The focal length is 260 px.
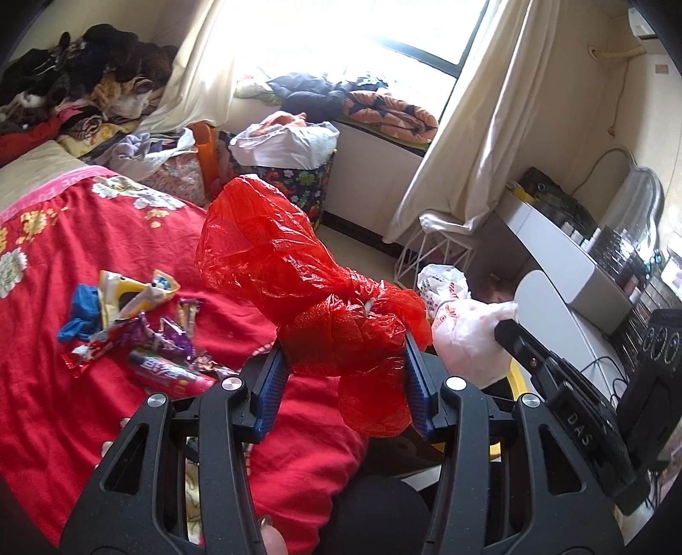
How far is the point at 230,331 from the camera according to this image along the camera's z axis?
273mm

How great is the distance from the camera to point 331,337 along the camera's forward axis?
0.098 meters

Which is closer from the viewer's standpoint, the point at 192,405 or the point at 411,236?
the point at 192,405

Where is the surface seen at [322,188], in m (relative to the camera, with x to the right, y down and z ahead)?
(-0.091, -0.410, 1.250)

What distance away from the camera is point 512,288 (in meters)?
1.193

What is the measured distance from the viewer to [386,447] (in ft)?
1.013

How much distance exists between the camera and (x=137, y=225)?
33.3 cm

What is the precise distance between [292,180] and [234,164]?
0.313 m

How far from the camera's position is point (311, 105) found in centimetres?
121.4

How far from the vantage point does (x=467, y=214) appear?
115.0cm

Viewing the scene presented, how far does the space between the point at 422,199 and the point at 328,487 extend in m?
1.288

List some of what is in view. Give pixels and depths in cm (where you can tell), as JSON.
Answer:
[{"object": "crumpled red plastic bag", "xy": [273, 248], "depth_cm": 10.9}, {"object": "white desk", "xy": [567, 256]}, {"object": "red flowered blanket", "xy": [64, 406]}, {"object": "blue cloth", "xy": [81, 316]}]

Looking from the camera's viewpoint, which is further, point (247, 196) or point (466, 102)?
point (466, 102)

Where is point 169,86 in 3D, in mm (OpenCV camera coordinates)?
(-1061, -1150, 1059)

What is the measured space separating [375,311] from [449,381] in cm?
4.4

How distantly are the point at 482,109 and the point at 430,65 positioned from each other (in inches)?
38.94

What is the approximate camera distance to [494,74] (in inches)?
32.38

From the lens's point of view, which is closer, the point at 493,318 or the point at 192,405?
the point at 192,405
